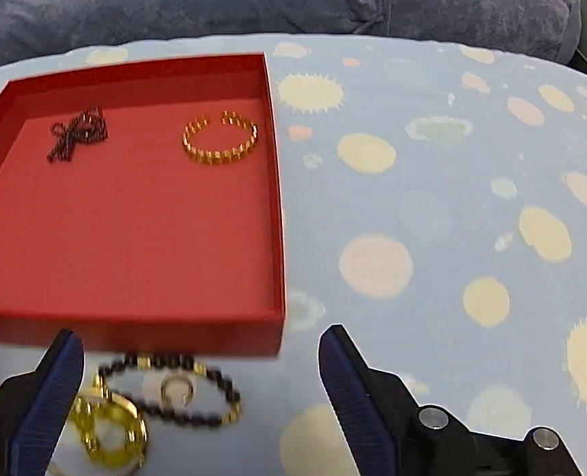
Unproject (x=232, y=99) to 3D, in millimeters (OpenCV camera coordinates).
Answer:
(-51, -123, 357)

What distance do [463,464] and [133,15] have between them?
2.974ft

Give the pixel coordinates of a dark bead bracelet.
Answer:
[198, 394]

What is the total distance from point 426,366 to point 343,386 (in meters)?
0.142

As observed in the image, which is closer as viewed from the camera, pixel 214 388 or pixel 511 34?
pixel 214 388

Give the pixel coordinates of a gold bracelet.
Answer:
(219, 138)

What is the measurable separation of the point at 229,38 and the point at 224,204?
10.06 inches

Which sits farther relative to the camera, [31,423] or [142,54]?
[142,54]

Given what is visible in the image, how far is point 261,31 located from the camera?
2.644ft

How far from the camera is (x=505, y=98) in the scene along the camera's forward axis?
0.401 meters

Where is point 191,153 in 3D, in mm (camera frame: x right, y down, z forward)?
(-77, -65, 309)

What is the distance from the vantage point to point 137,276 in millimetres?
246

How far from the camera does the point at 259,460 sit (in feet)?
0.618

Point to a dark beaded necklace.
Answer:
[77, 135]

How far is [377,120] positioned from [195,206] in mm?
179

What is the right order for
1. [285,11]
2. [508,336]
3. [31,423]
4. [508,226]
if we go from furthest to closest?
[285,11] > [508,226] > [508,336] > [31,423]

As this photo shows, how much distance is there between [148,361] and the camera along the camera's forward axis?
0.696ft

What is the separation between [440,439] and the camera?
7.5 cm

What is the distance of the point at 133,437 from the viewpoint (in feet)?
0.609

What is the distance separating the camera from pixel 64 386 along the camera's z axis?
3.49 inches
